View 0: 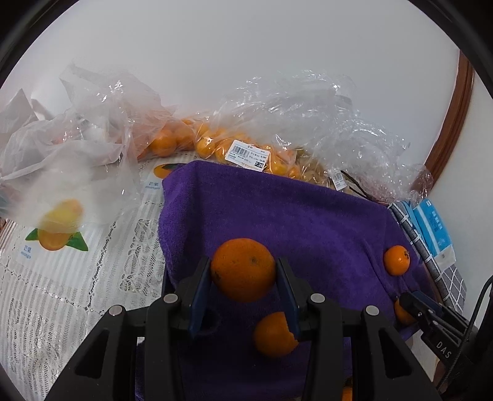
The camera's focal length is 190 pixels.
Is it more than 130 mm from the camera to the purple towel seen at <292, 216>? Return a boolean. True
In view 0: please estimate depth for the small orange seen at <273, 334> Roughly 96 mm
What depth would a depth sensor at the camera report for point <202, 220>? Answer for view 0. Roughly 171 mm
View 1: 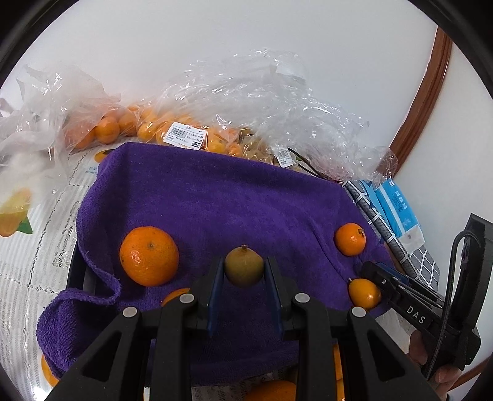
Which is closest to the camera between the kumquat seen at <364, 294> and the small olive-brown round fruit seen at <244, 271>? The small olive-brown round fruit
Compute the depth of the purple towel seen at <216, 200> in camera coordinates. Roughly 202 mm
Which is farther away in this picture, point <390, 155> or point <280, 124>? Point <390, 155>
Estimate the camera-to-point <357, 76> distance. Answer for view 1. Roughly 305 mm
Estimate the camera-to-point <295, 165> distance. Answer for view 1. Roughly 297 mm
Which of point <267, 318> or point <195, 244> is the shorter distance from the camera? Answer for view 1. Point <267, 318>
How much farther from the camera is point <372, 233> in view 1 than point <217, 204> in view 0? 37 mm
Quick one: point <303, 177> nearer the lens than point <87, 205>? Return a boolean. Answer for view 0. False
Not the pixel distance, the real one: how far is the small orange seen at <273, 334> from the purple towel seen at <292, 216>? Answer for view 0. Roughly 151 mm
